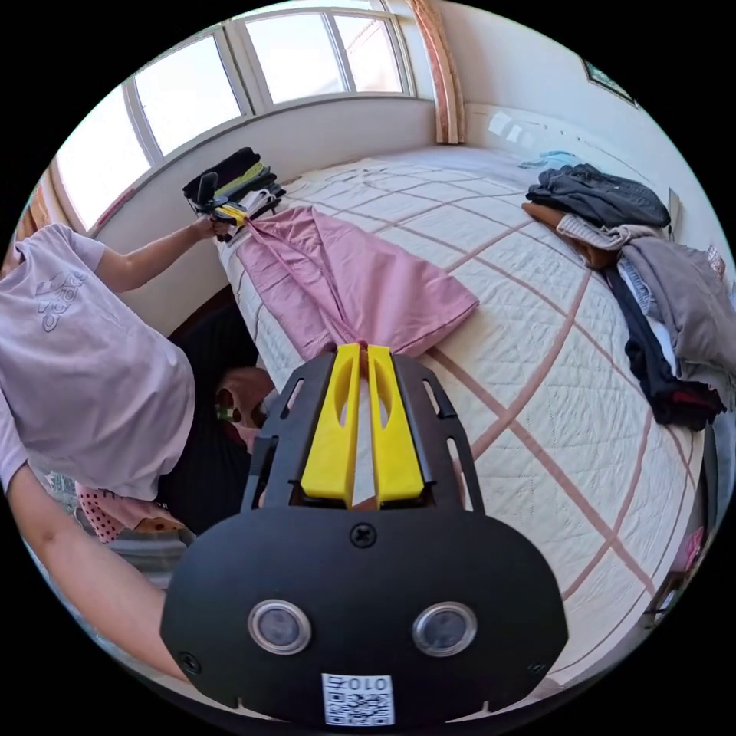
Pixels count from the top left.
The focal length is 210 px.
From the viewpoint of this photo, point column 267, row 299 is 13.6 inches away.
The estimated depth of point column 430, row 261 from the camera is 12.6 inches.
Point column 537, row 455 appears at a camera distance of 6.4 inches.
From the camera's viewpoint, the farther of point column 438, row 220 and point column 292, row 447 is point column 438, row 220.
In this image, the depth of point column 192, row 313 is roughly 52.8 inches.
